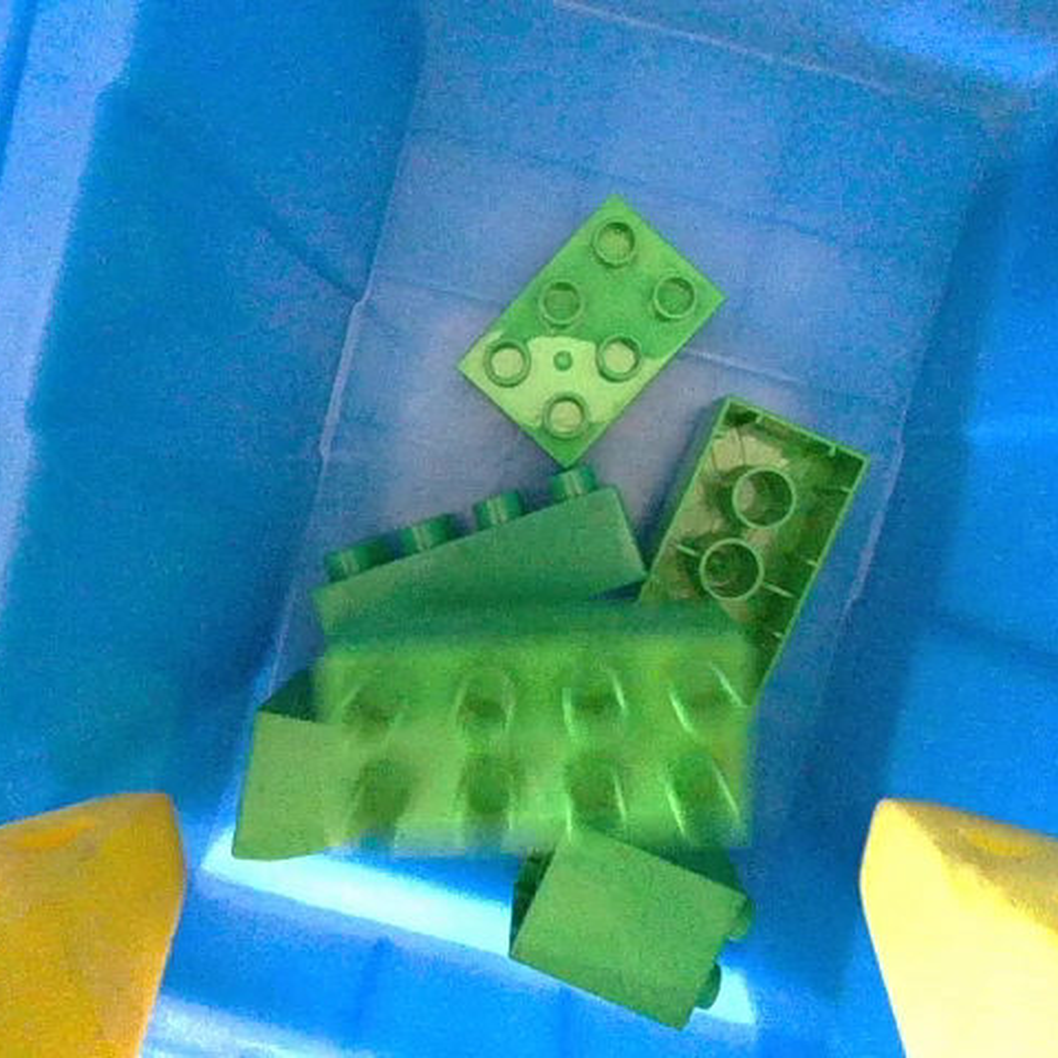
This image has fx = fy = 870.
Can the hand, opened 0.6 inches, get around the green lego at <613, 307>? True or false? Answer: False.
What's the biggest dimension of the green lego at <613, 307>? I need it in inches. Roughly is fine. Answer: 2
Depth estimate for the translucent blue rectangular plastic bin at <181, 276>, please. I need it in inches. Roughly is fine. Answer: 5
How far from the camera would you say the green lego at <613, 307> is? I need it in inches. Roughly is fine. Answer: 7
